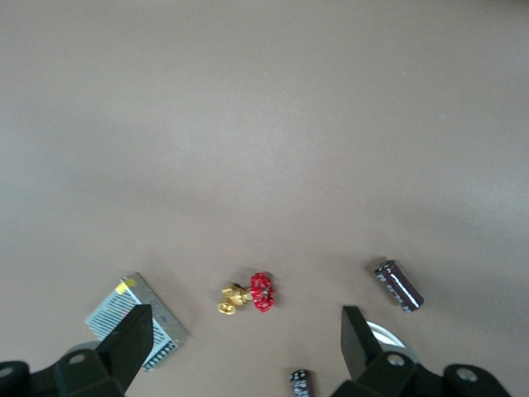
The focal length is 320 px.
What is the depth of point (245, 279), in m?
0.462
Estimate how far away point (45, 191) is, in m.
0.529
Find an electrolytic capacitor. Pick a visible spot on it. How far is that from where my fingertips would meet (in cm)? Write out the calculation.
Where the fingertips would meet: at (247, 323), depth: about 16.4 cm
Electrolytic capacitor: at (388, 272), depth: about 39.3 cm
Ahead = object depth - fingertip depth = 39.3 - 16.4 = 22.9 cm
Right of the fingertips: about 16.0 cm
Down from the fingertips: about 2.4 cm
Total distance = sqrt(ahead^2 + right^2 + down^2) = sqrt(22.9^2 + 16.0^2 + 2.4^2) = 28.0 cm
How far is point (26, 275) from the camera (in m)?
0.553
